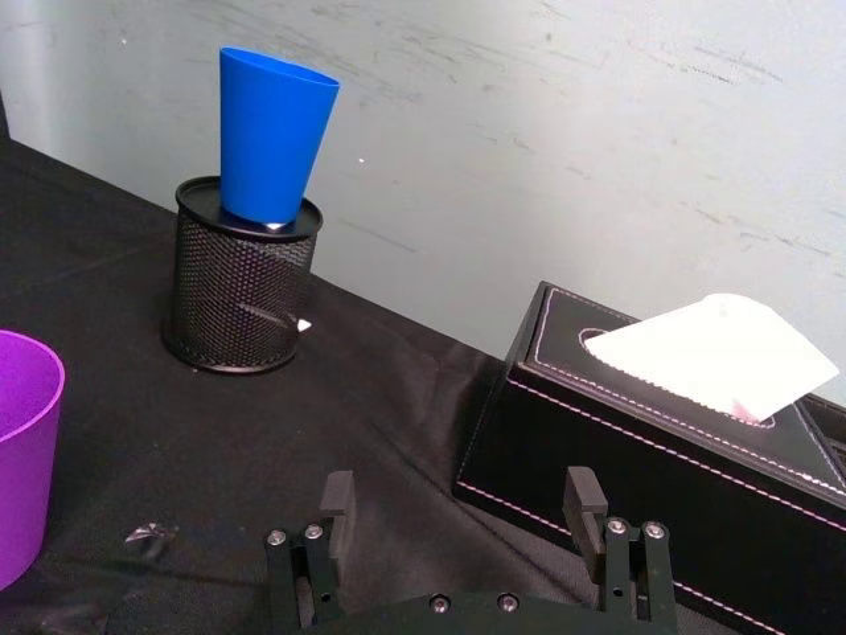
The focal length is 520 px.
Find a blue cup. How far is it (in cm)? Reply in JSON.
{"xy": [278, 102], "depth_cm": 25.6}
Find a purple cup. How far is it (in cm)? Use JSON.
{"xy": [31, 367], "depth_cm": 18.5}
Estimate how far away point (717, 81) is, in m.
0.527
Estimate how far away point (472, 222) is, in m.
0.675
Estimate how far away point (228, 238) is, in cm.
27.6
